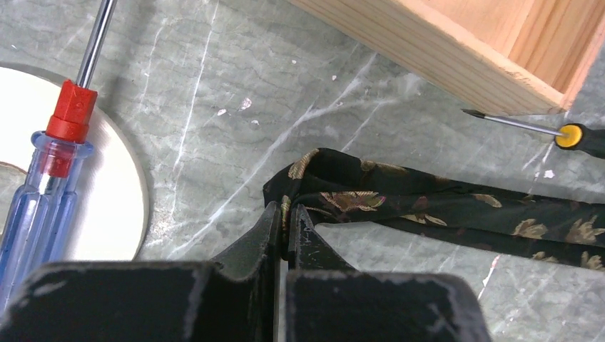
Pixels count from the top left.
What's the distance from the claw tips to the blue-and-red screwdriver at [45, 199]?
10.0cm.
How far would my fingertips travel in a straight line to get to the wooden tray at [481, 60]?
10.8cm.
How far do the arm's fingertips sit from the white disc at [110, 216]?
8.4cm.
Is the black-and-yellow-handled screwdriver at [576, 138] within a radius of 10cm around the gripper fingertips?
Nope.
